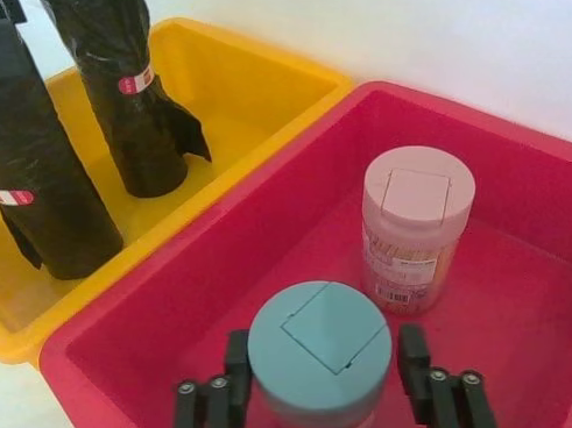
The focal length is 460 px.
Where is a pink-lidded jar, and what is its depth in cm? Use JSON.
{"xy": [419, 190], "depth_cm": 20.3}
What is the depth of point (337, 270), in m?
0.272
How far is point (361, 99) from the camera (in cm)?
27.2
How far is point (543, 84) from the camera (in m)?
0.234
